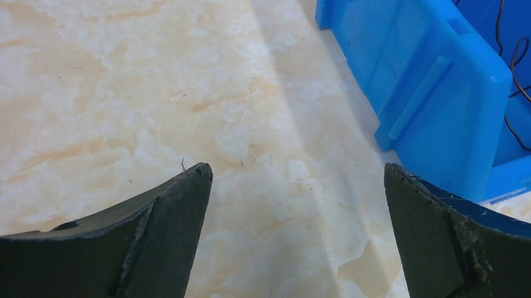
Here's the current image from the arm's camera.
### left shift needed to align gripper with the blue bin seen at (430, 69)?
no

### Robot, how far forward along the gripper's axis is the blue bin seen at (430, 69) from your fingertips?
0.039 metres

